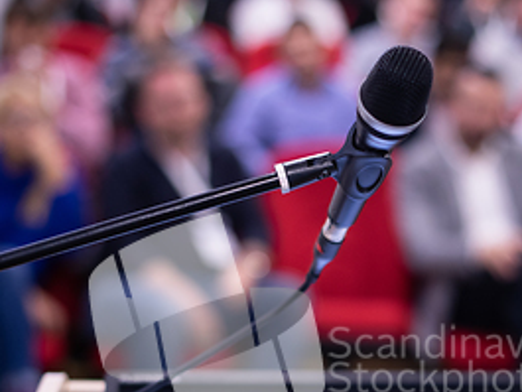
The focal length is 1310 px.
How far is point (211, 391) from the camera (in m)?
1.172
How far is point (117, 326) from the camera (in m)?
1.035
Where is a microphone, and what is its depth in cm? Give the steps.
Pixel: (375, 140)
Opposite edges: (314, 276), (414, 50)
Apparent size = √((414 − 314)² + (276 − 50)²) = 247 px
Physical size ≈ 16.8 cm
Depth = focal length × physical size / apparent size = 1310 × 16.8 / 247 = 89.1 cm
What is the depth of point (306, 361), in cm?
112.0
